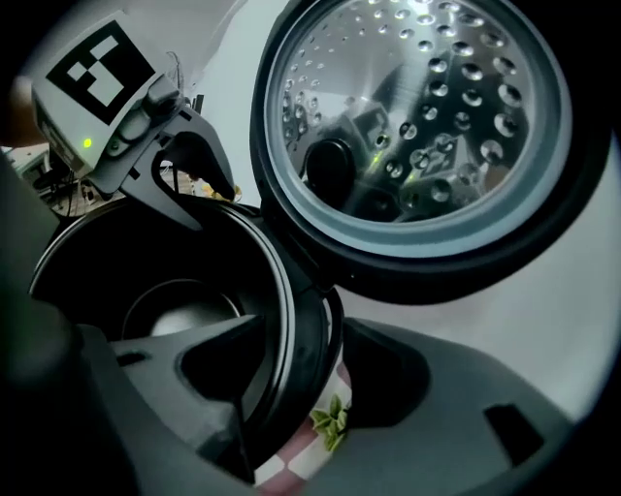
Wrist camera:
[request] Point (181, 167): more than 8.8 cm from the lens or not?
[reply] Yep
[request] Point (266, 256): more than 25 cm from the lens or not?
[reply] Nope
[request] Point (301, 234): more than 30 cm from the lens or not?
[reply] Nope
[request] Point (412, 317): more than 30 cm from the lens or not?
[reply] Nope
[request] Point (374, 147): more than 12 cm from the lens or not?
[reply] Nope
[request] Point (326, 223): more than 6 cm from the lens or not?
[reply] Yep
